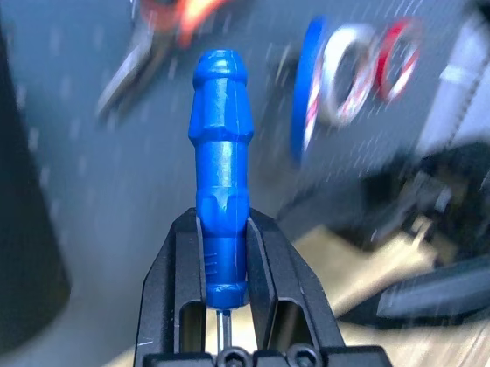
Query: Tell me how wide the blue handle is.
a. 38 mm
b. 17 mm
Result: b. 17 mm
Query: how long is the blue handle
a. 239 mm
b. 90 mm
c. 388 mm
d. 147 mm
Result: b. 90 mm
